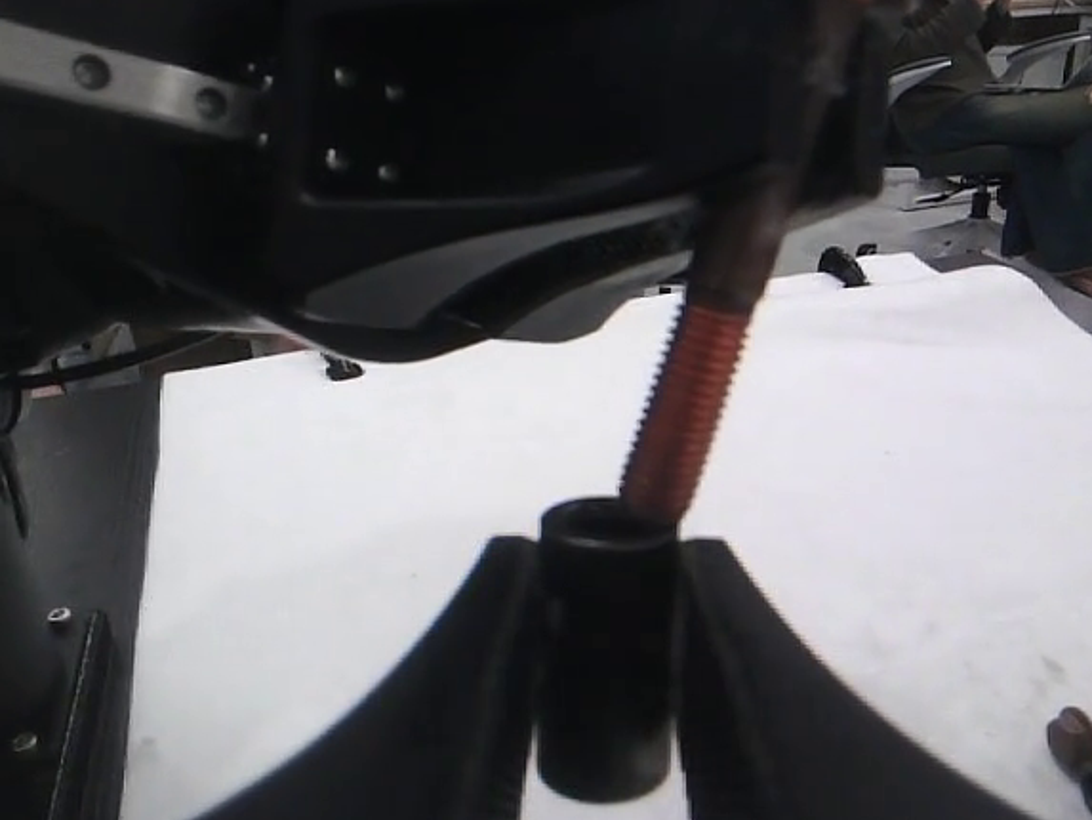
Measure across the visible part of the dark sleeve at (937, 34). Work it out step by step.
Actual span ≈ 12.2 cm
Edges: (928, 11), (946, 55)
Apparent span = √((946 - 928)² + (55 - 11)²) = 48 px
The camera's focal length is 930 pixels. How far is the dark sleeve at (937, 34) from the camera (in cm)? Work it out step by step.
Depth = focal length · actual span / apparent span = 930 · 12.2 / 48 = 236.4 cm
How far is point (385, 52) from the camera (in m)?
0.126
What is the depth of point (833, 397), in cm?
58.1
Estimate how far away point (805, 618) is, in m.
0.394
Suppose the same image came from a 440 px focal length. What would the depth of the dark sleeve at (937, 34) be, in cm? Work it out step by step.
Depth = focal length · actual span / apparent span = 440 · 12.2 / 48 = 111.8 cm
